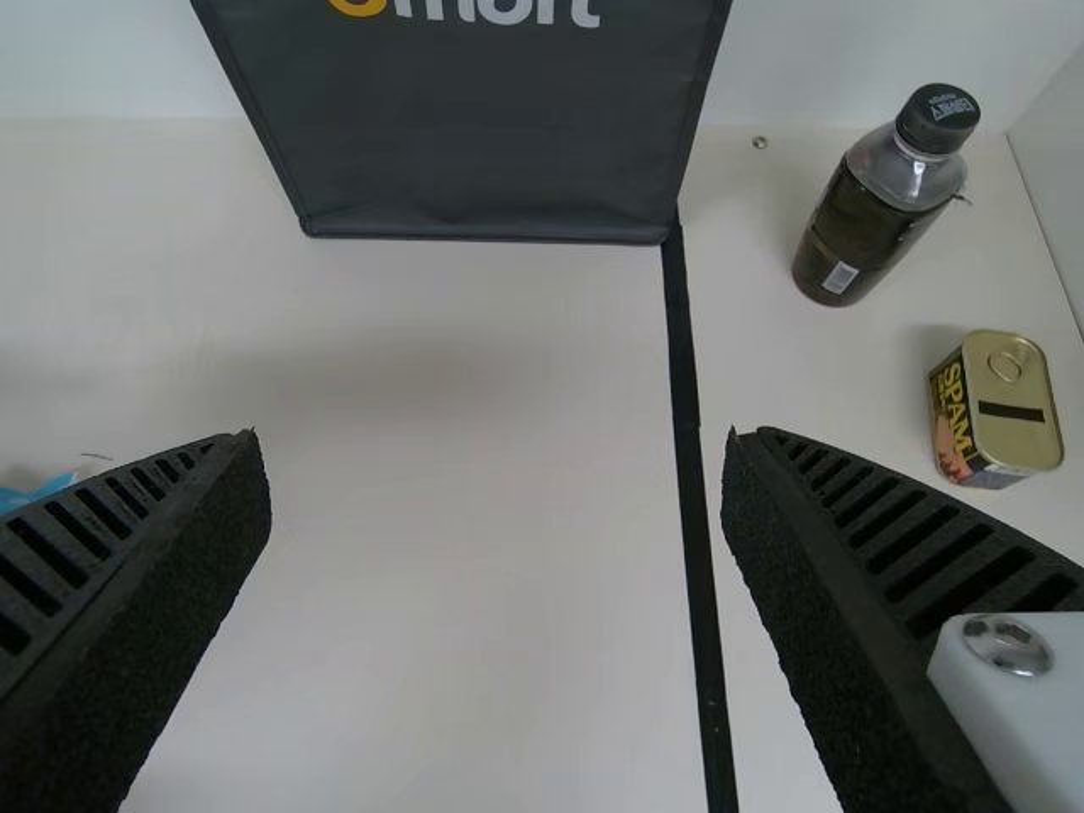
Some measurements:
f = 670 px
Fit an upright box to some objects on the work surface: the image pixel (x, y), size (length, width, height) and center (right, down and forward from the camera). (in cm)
dark plastic bottle: [890, 187]; [6.5, 5.7, 16.2]; [22.6, -12.9, 45.2] cm
spam can: [993, 403]; [10.5, 6.2, 4.7]; [30.5, 0.7, 45.3] cm

